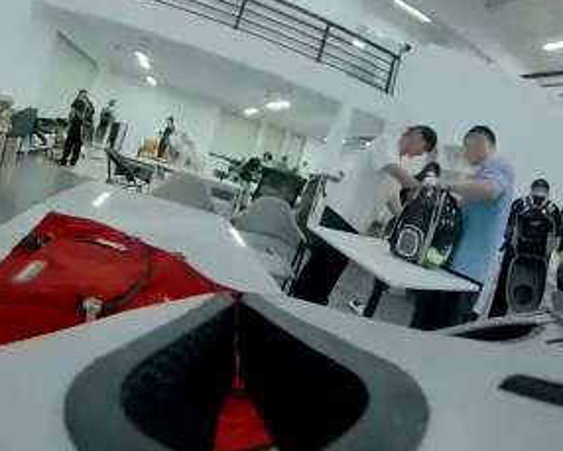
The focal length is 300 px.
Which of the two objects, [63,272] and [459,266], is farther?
[459,266]

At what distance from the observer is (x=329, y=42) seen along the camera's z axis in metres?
4.34

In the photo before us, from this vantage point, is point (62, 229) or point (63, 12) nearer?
point (62, 229)

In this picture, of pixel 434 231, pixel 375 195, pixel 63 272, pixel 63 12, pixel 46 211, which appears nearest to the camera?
pixel 63 272

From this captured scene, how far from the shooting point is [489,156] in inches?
58.44

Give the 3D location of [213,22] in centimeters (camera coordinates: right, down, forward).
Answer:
(-94.0, -295.0, 360.9)

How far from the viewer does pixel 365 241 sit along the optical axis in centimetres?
177.1

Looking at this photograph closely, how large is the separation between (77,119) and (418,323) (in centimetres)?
607.4

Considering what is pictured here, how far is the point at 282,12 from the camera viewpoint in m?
3.88

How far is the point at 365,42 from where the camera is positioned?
4.48m

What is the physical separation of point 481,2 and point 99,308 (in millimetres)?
7259

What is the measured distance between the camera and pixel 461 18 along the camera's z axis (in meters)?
4.88

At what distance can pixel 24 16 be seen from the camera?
2.45 m

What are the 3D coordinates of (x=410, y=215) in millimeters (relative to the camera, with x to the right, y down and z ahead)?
(668, -33, 1537)

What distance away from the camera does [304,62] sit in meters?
4.24

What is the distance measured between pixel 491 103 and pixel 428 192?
2.77 meters

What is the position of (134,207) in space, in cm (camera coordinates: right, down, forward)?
(-52.0, -4.7, 98.9)

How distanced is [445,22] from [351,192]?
5695 millimetres

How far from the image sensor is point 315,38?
4.19 m

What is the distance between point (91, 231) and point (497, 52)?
817.3 cm

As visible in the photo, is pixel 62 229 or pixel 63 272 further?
pixel 62 229

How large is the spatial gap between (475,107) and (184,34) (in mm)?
4134

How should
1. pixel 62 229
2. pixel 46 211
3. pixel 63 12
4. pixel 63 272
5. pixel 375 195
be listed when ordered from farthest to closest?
pixel 63 12, pixel 375 195, pixel 46 211, pixel 62 229, pixel 63 272
